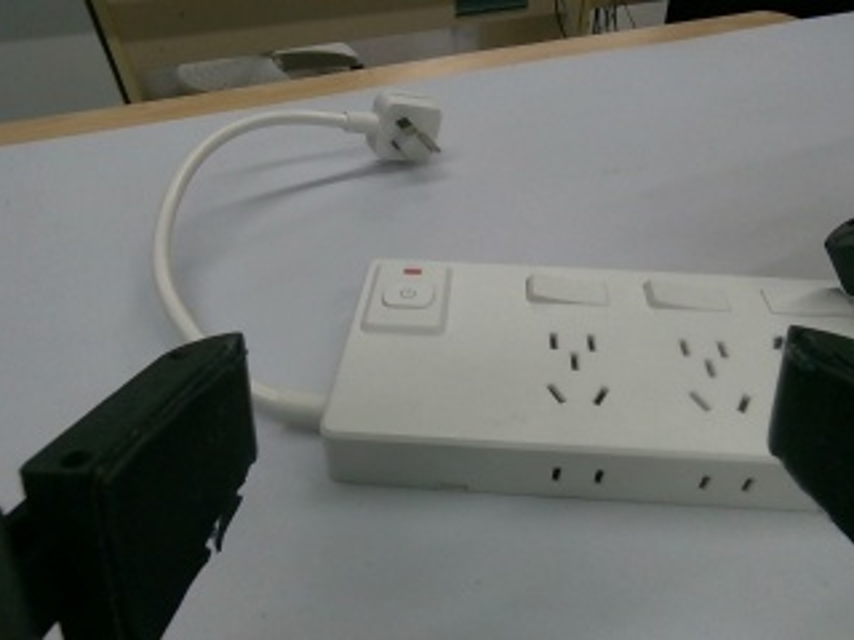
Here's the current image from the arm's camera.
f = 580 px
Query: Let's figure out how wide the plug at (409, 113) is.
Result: 3.5 centimeters
